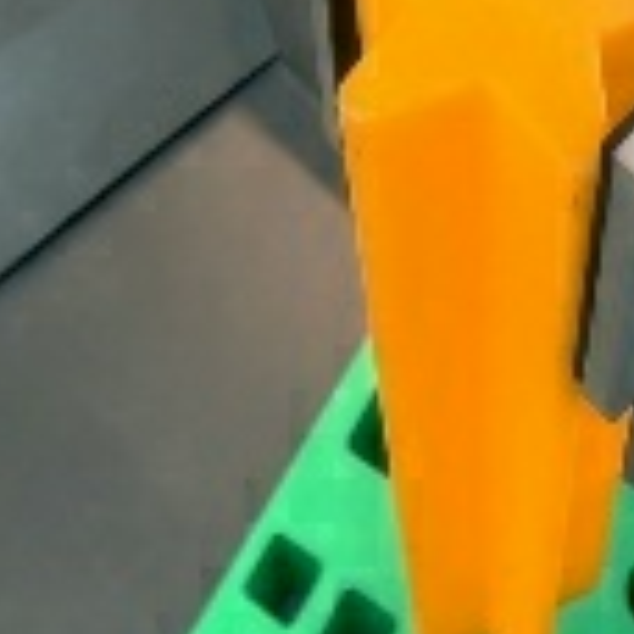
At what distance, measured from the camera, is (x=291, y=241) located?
54.1 cm

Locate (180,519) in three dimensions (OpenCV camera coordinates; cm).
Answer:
(-6.9, 7.9, 46.0)

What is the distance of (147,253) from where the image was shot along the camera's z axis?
0.55m

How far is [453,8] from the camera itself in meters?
0.12

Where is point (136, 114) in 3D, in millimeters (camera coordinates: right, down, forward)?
(-111, -95, 578)

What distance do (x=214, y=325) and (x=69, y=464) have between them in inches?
3.82

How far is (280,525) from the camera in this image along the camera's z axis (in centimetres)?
39.5

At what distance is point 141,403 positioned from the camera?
496 mm

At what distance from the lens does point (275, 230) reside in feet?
1.79

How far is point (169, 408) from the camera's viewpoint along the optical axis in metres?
0.49

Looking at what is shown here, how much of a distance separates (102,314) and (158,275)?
36mm

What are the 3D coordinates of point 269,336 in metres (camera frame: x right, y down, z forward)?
(-0.026, 0.009, 0.510)

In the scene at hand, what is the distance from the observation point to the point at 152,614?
438 mm

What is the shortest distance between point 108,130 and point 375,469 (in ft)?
0.88

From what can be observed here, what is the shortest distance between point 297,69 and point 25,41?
6.56 inches

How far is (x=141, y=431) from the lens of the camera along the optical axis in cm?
48.8
